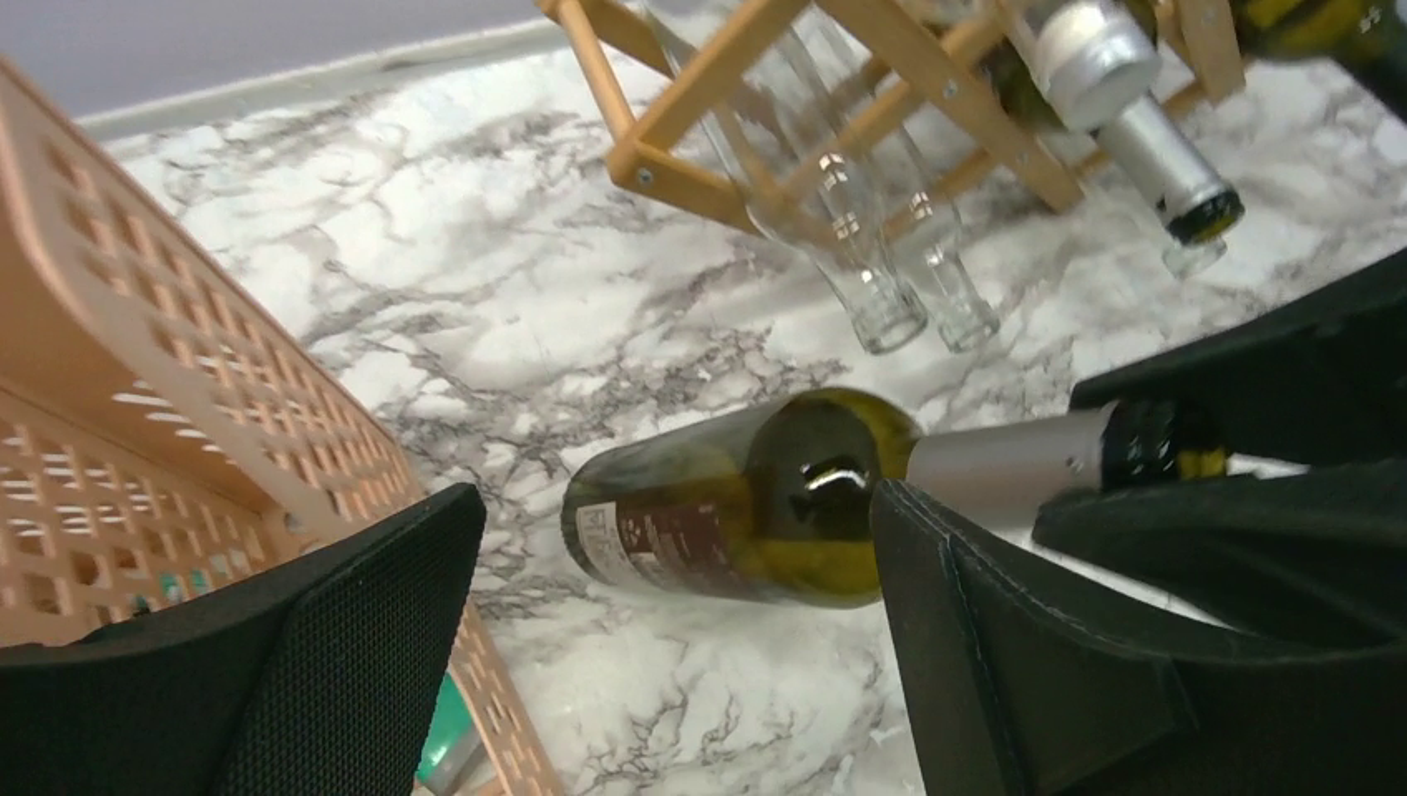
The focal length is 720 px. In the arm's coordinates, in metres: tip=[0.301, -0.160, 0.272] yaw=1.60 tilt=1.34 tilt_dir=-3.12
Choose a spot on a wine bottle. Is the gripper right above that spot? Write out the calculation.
Wine bottle: pixel (747, 514)
Spot straight below the gripper: (676, 660)
Offset right in the image ≈ 0.023 m
Offset up in the image ≈ 0.018 m
Image right, in the arm's axes = (cos(yaw), sin(yaw)) = (cos(1.60), sin(1.60)) = (-0.029, 1.000)
Image up, in the arm's axes = (-sin(yaw), cos(yaw)) = (-1.000, -0.029)
Move = offset right × image right + offset up × image up = 0.023 × (-0.029, 1.000) + 0.018 × (-1.000, -0.029) = (-0.019, 0.022) m
Target = tip + move = (0.301, -0.160) + (-0.019, 0.022) = (0.282, -0.138) m
Length of the move = √((-0.019)² + 0.022²) = 0.029 m
Lined up (within 0.02 m)? 0.029 ≥ 0.02, so no
